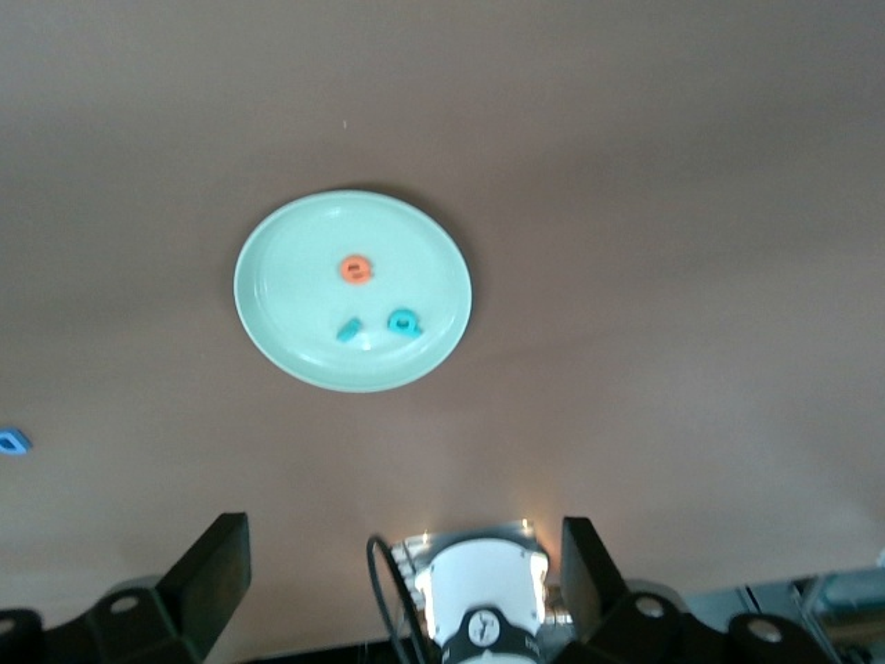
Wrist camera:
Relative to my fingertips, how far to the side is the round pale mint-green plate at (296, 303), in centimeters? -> 11.8 centimeters to the left
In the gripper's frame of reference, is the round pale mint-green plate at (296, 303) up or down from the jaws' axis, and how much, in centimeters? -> 5.1 centimeters up
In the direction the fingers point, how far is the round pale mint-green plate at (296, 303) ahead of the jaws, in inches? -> About 12.4 inches
